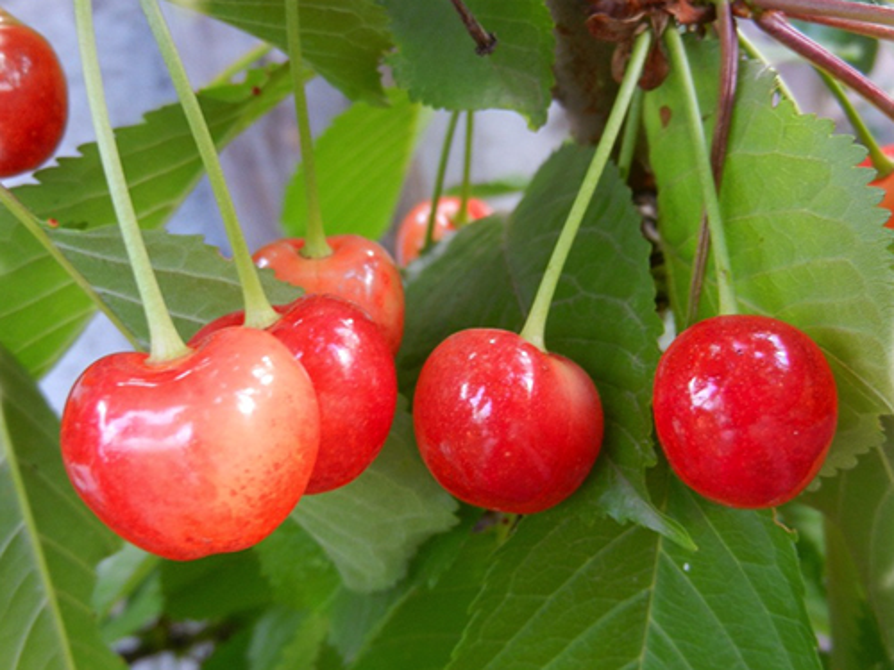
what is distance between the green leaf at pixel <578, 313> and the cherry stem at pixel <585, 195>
Approx. 0.019 m
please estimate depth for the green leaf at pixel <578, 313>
Approx. 0.174 m
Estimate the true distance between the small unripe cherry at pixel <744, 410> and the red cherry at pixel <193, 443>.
Approx. 0.053 m
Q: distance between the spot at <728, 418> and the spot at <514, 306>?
Approx. 0.051 m
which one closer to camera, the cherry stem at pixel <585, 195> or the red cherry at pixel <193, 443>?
The red cherry
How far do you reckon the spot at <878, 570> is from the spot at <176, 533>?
Approx. 0.092 m
